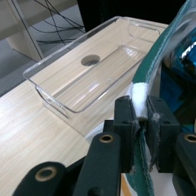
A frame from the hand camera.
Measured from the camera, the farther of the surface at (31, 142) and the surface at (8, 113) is the surface at (8, 113).
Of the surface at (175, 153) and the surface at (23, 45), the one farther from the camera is the surface at (23, 45).
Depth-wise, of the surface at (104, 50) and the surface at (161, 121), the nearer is the surface at (161, 121).
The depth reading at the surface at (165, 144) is 7.5 cm.
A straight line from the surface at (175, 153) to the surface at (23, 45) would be 189.0 cm long.
